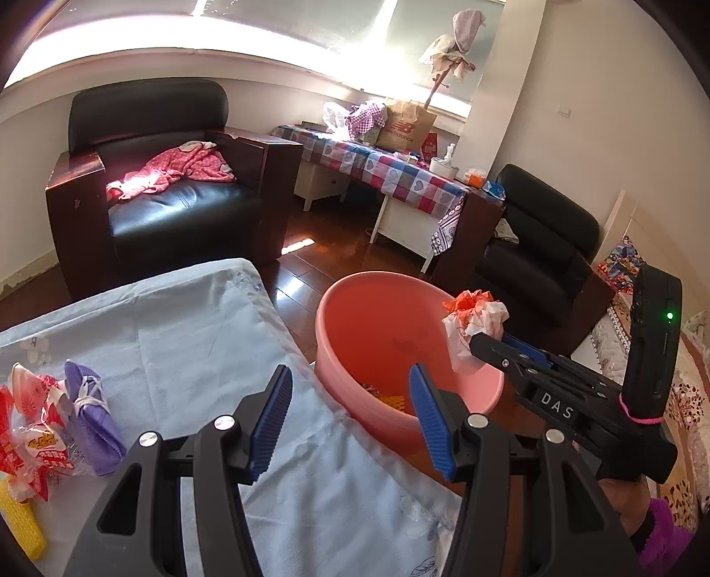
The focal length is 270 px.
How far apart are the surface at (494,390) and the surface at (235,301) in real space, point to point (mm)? approx 294 mm
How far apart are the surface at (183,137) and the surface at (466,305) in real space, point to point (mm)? approx 1299 mm
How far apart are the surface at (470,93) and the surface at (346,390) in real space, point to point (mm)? approx 2093 mm
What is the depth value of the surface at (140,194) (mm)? 669 mm from the camera.
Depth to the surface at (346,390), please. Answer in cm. Looks like 21.7 cm.
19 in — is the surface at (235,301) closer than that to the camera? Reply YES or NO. YES
